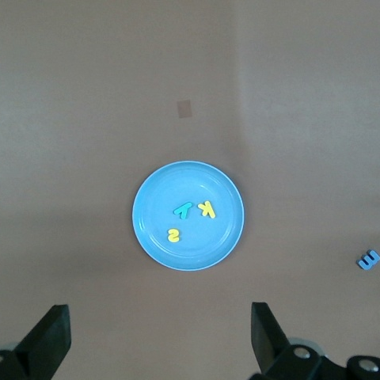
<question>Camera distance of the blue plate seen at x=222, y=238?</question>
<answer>56.2 centimeters</answer>
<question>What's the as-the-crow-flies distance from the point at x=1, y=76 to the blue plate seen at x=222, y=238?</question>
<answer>49.3 centimeters</answer>
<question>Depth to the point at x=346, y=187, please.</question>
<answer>56.5 centimeters</answer>
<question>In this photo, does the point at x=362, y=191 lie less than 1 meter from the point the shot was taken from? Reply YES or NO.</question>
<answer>YES</answer>
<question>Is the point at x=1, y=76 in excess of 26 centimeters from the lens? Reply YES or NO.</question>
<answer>YES</answer>
